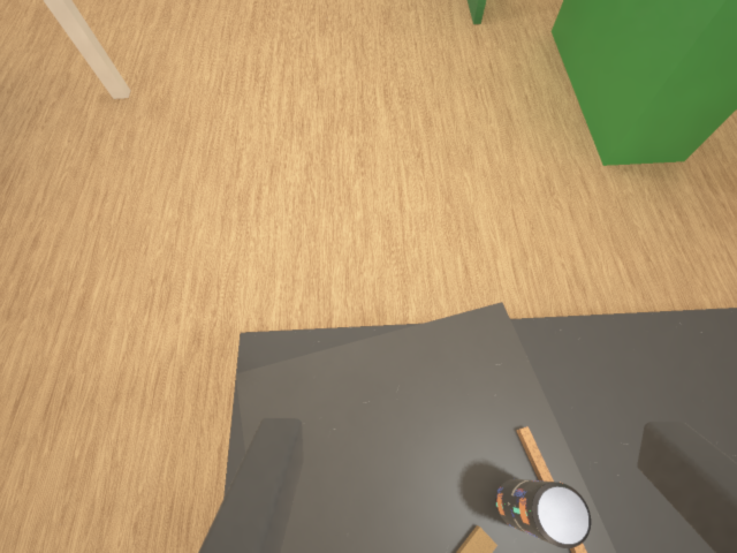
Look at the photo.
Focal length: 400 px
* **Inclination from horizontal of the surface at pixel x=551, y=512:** 0 deg
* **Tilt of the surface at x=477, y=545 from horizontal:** 0 deg
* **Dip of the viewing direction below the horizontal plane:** 64 deg
